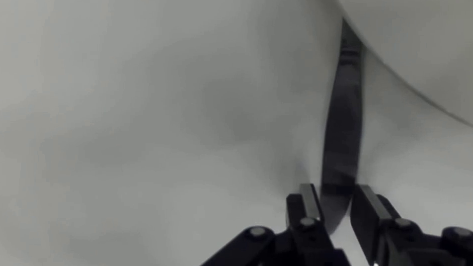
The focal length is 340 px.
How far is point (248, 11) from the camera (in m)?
0.15
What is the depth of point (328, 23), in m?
0.15
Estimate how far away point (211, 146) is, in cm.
16.7
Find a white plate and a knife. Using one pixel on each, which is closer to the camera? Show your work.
White plate: pixel (471, 112), depth ≈ 12.8 cm
Knife: pixel (343, 121), depth ≈ 15.6 cm
Depths: 12.8 < 15.6
Answer: white plate
